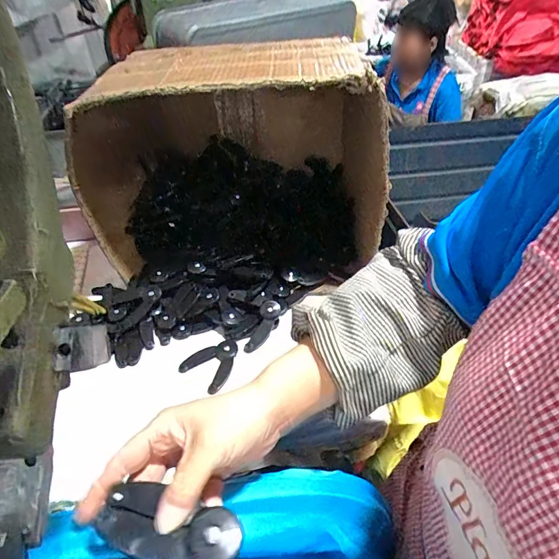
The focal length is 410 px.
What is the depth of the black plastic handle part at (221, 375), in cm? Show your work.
Edge pixels: (237, 350), (207, 391)
True span ≈ 8.0 cm
Apparent span = √((237 − 207)² + (391 − 350)²) = 51 px
Depth = focal length × true span / apparent span = 410 × 8.0 / 51 = 64.3 cm
